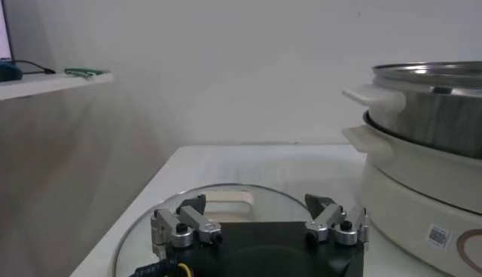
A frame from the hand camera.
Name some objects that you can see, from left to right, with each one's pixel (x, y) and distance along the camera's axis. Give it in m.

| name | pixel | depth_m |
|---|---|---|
| black cable | [46, 71] | 0.625 |
| glass pot lid | [227, 202] | 0.323 |
| white electric steamer pot | [421, 138] | 0.256 |
| glass pot lid | [466, 74] | 0.389 |

